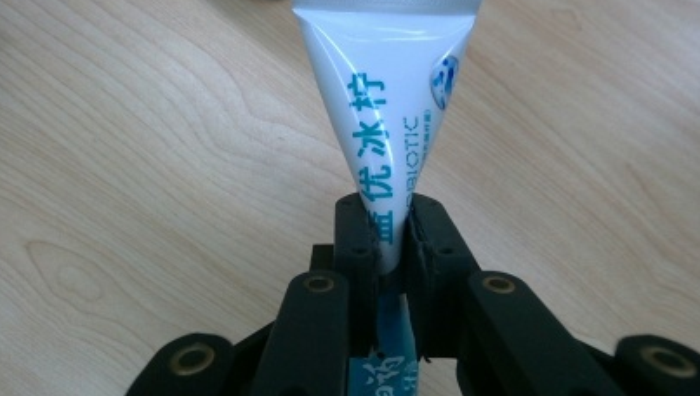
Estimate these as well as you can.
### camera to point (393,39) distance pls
82 millimetres.

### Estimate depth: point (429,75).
83 millimetres.

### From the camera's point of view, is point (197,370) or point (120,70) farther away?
Point (120,70).

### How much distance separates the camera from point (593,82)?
222 millimetres.

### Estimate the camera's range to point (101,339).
180 millimetres.

